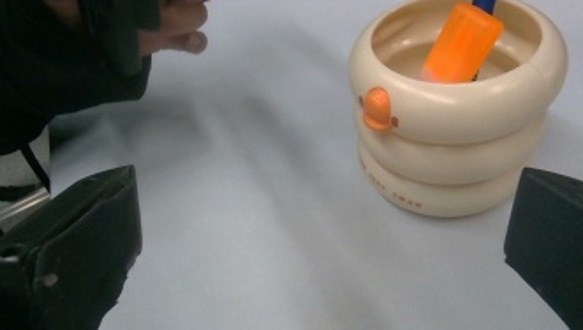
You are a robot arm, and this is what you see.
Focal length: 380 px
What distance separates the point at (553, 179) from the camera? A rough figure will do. 8 centimeters.
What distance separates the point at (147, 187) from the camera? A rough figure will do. 31 centimeters.
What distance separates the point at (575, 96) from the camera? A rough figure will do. 27 centimeters.
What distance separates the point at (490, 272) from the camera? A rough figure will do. 21 centimeters.
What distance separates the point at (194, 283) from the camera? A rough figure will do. 24 centimeters.
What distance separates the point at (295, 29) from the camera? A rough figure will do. 41 centimeters.
